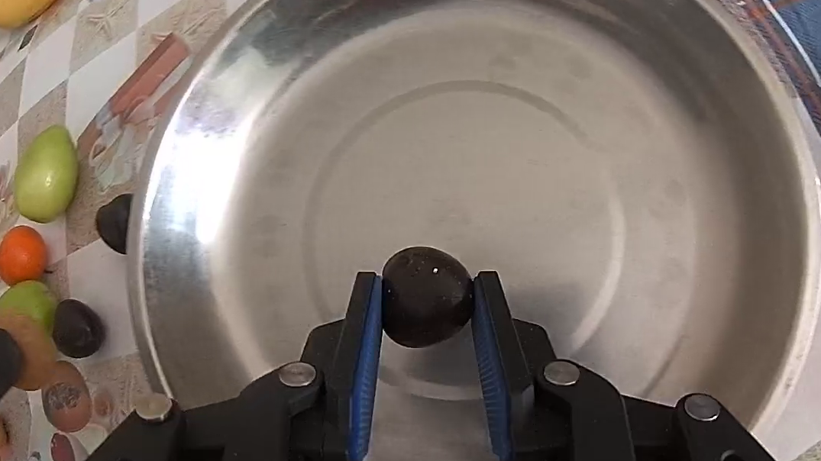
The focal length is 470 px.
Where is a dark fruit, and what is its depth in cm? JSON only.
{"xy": [429, 290], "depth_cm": 11.4}
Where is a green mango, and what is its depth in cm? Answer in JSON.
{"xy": [47, 169], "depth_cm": 18.2}
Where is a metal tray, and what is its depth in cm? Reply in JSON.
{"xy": [518, 94], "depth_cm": 16.6}
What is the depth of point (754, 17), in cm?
15.4
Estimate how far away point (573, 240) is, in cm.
14.6
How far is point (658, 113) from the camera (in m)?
0.15
